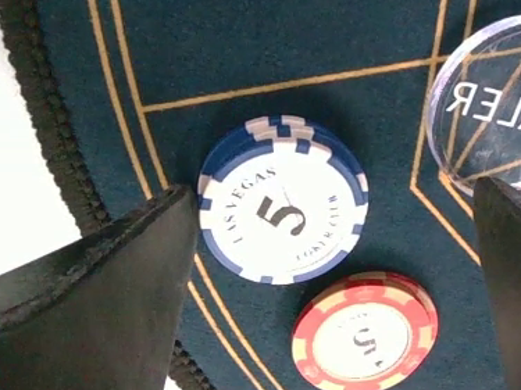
Q: Could a parallel gripper set to 20 millimetres close around the red chip?
A: Nope.
Q: please estimate depth for the red chip
[millimetres] Number only.
A: 167
